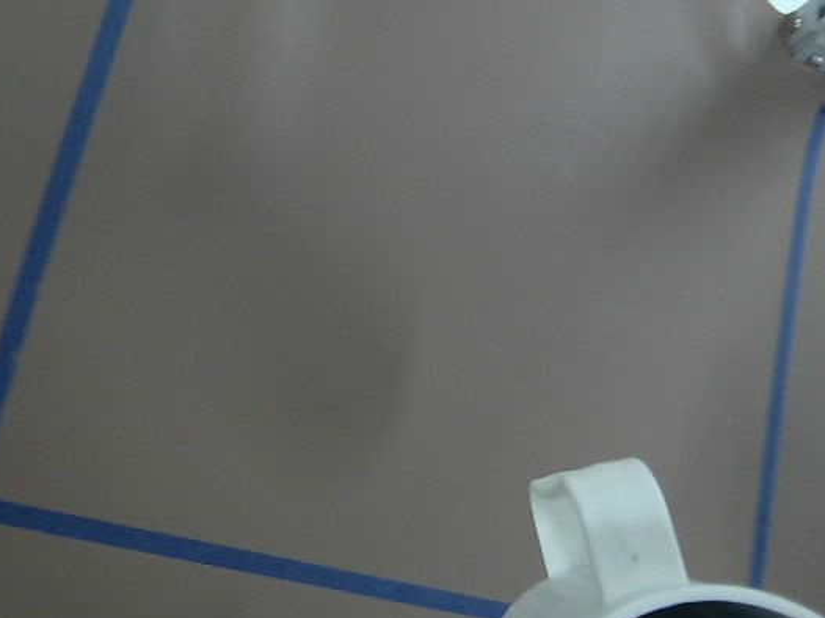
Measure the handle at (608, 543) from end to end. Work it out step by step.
Real size ≈ 2.9 cm
Endpoints: (588, 468), (622, 594)
Apparent size = sqrt((622 - 588)^2 + (594 - 468)^2) = 131 px
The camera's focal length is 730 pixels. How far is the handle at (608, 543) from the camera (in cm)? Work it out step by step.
Distance from the camera = focal length * real size / apparent size = 730 * 2.9 / 131 = 16.2 cm
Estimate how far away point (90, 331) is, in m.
0.330
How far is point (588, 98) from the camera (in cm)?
41.6
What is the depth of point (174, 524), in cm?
33.3
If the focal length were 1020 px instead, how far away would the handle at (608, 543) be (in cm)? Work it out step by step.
Distance from the camera = focal length * real size / apparent size = 1020 * 2.9 / 131 = 22.6 cm
